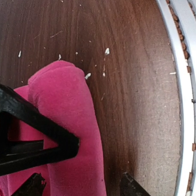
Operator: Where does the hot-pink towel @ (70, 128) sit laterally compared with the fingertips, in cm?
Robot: left by 0.7cm
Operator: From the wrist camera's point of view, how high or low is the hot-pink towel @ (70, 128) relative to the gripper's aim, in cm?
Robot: up by 2.9cm
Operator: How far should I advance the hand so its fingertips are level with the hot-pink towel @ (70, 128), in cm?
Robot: roughly 2.7cm
